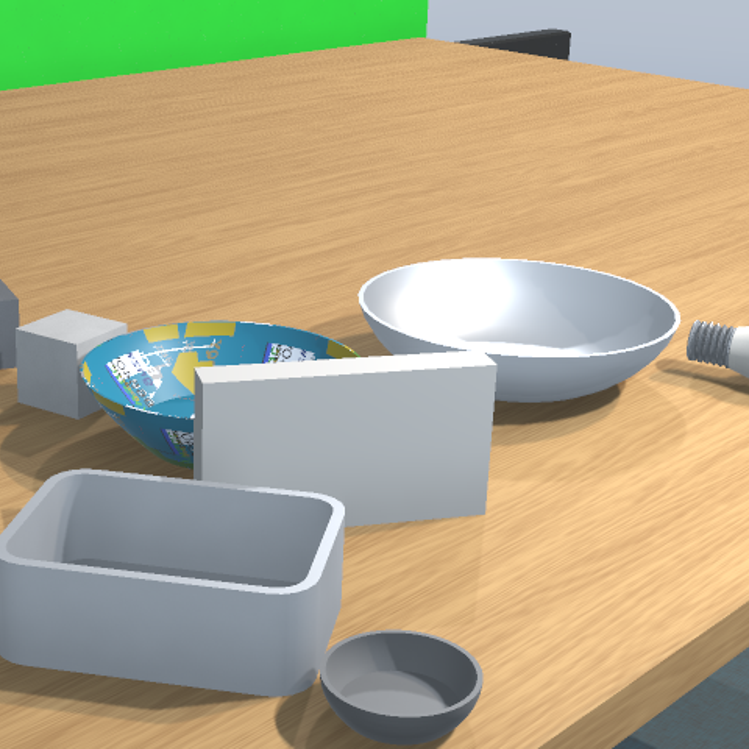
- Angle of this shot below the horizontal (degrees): 20
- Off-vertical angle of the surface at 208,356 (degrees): 38
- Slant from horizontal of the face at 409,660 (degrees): 60
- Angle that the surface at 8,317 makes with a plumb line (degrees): 0
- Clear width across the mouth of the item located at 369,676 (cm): 5.7
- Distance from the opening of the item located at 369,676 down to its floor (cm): 1.4
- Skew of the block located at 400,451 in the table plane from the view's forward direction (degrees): 72
